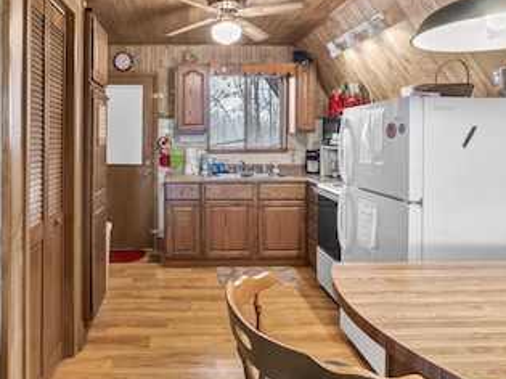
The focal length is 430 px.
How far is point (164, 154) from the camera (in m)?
5.027
